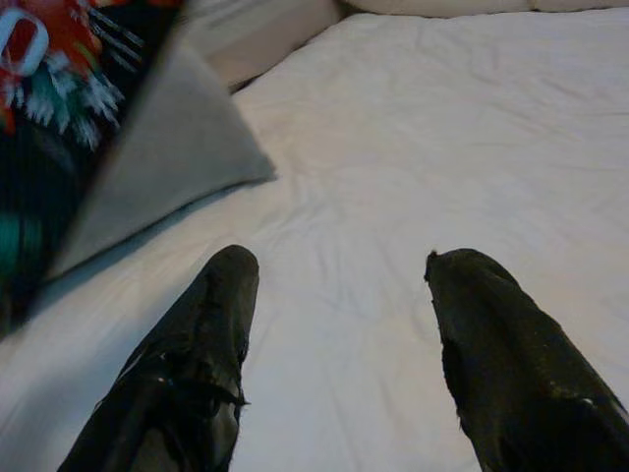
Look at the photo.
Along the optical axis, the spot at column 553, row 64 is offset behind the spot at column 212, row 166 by 25 centimetres.
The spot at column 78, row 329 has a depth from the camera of 34 centimetres.
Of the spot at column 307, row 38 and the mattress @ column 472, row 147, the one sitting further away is the spot at column 307, row 38.
